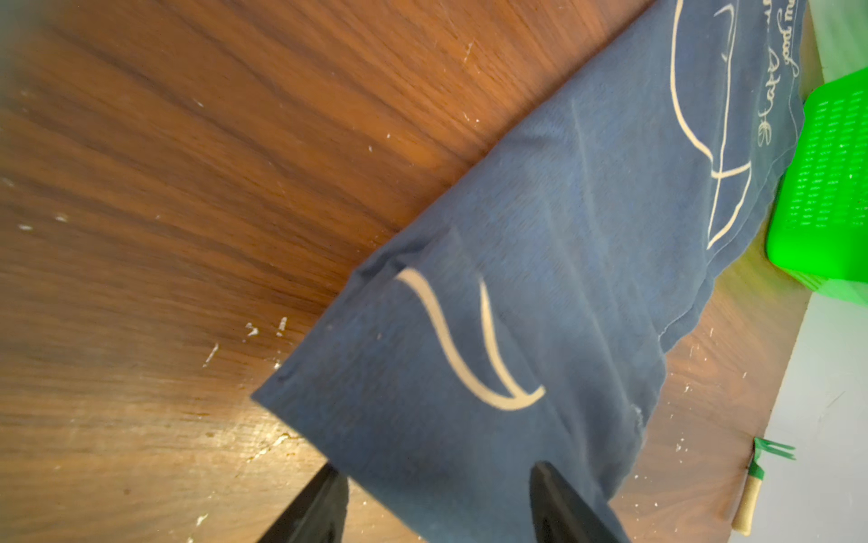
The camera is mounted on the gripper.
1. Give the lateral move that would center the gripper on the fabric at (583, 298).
Best guess: 0.089 meters right.
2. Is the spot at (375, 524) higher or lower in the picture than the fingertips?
In the picture, the spot at (375, 524) appears lower than the fingertips.
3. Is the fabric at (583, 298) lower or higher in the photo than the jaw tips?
The fabric at (583, 298) is higher in the photo.
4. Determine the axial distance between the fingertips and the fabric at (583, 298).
Close to 0.094 meters.
